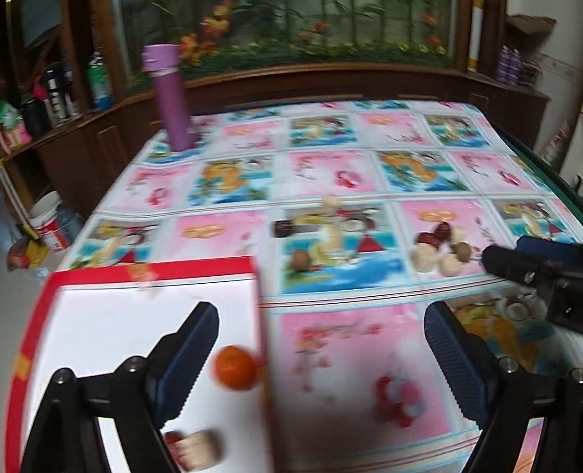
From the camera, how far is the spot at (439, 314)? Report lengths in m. 0.094 metres
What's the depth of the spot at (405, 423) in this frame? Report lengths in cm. 16.3 centimetres
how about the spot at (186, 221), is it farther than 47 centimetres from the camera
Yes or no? no
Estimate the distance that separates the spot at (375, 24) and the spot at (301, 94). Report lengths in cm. 53.0 centimetres
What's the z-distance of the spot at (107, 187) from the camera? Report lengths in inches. 51.9 inches
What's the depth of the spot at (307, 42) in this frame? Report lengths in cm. 112.1 centimetres
